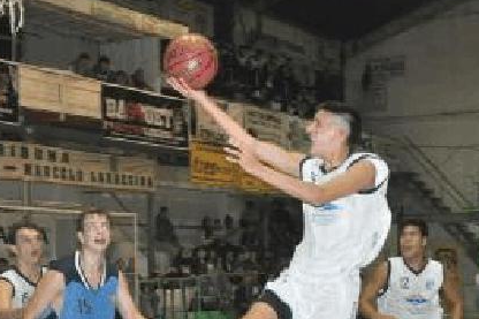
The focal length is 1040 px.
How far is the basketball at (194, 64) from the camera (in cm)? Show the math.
Edge pixels: (192, 33), (192, 89)
Actual size ≈ 30.0 cm
Apparent size = 89 - 33 = 56 px
Depth = focal length × actual size / apparent size = 1040 × 30.0 / 56 = 557.1 cm
